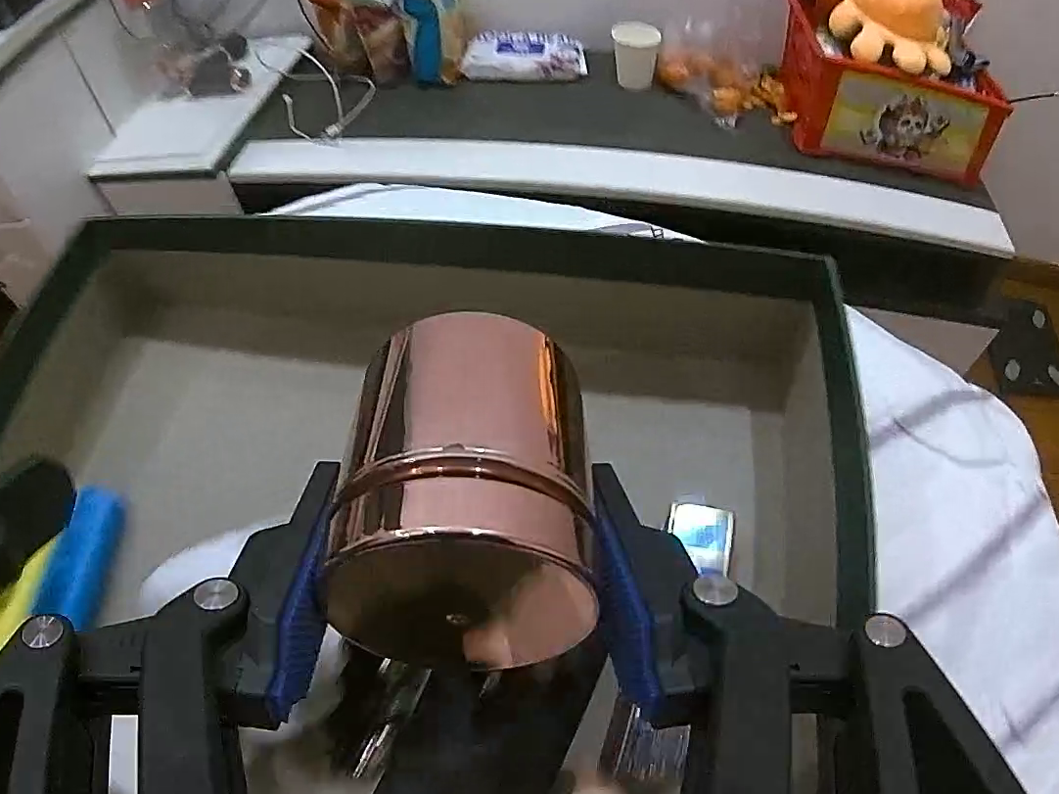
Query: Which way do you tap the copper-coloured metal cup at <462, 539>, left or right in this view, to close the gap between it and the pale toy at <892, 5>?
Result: right
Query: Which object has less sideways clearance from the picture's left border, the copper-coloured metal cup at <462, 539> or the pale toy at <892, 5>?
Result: the copper-coloured metal cup
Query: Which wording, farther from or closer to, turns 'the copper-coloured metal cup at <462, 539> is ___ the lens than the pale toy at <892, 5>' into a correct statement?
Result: closer to
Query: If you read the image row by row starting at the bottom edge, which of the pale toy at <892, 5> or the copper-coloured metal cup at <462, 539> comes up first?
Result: the copper-coloured metal cup
